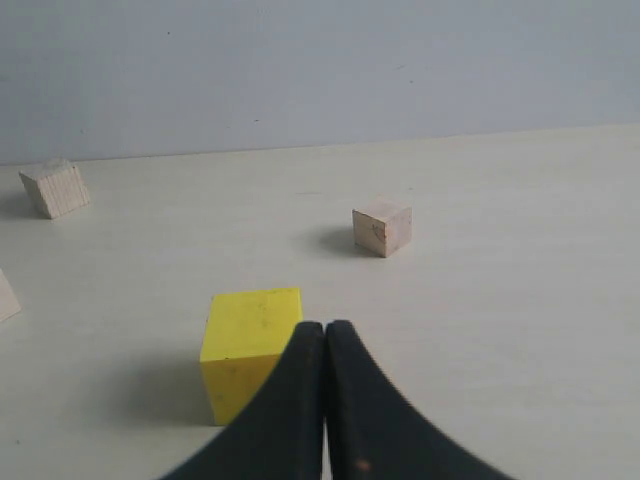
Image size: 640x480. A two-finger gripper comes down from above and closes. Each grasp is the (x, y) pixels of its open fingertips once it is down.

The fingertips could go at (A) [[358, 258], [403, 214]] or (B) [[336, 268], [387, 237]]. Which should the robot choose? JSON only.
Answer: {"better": "A", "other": "finger_hits_object"}

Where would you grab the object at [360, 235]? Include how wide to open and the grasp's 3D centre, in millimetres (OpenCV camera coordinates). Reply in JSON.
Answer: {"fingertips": [[345, 229], [412, 244]], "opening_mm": 69, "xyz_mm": [57, 15, 469]}

